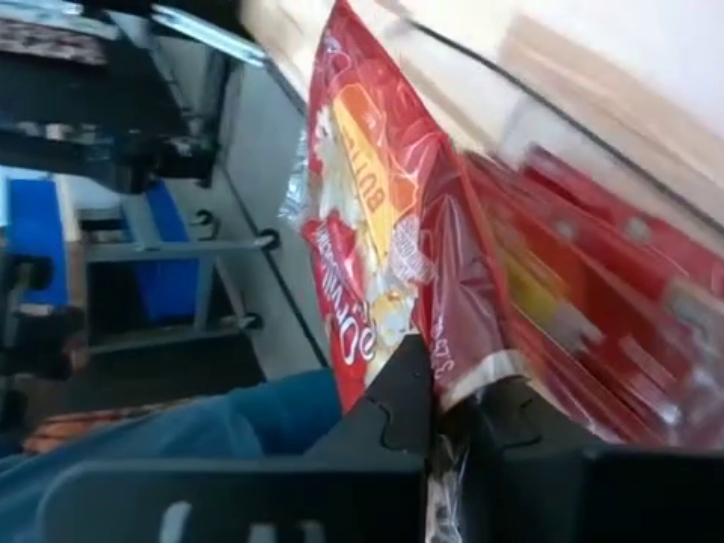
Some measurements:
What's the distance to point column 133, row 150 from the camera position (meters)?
~0.795 m

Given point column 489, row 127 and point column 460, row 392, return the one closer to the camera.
point column 460, row 392

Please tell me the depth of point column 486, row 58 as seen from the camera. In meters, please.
~0.327 m

